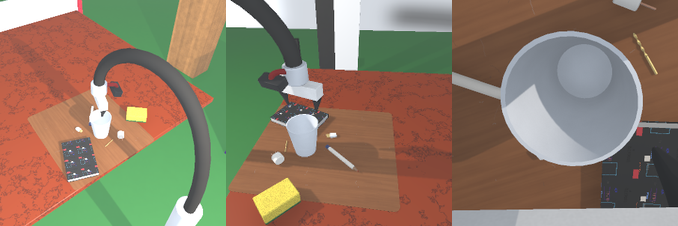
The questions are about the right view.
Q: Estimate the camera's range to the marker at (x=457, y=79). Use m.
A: Looks like 0.264 m.
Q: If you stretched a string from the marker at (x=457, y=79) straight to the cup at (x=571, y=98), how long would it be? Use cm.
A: Just about 11.9 cm.
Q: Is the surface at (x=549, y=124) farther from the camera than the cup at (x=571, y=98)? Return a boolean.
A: false
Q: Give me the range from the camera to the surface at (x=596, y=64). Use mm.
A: 241 mm.
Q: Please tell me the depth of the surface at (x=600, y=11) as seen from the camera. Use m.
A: Looks like 0.224 m.
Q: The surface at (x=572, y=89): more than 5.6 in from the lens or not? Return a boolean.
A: true
